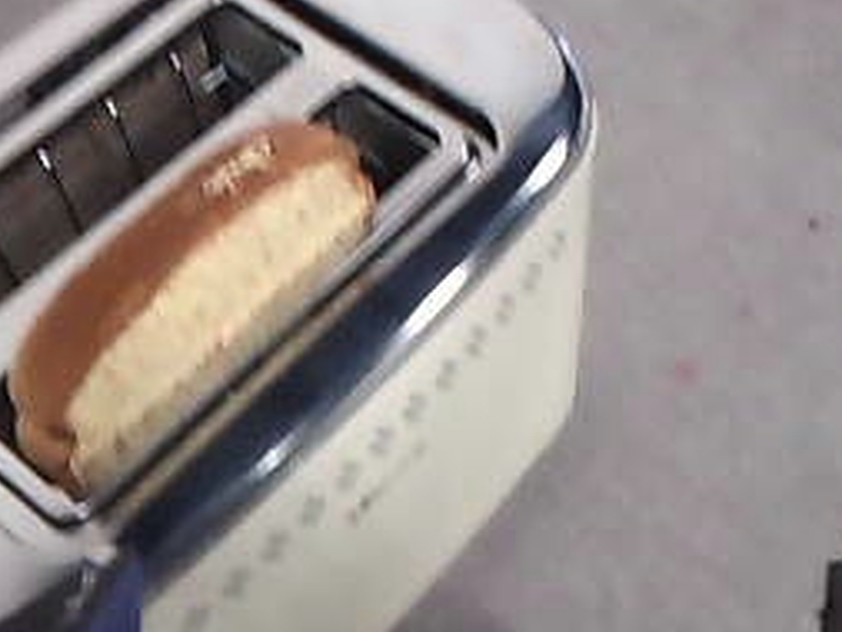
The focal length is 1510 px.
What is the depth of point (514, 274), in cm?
41.8
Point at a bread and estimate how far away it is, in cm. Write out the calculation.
Location: (231, 254)
Edge pixels: (20, 444), (347, 141)
Apparent span = √((347 - 20)² + (444 - 141)²) = 446 px
True span ≈ 10.6 cm
Depth = focal length × true span / apparent span = 1510 × 10.6 / 446 = 35.9 cm
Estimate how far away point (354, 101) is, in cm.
43.6
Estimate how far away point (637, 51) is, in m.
0.678
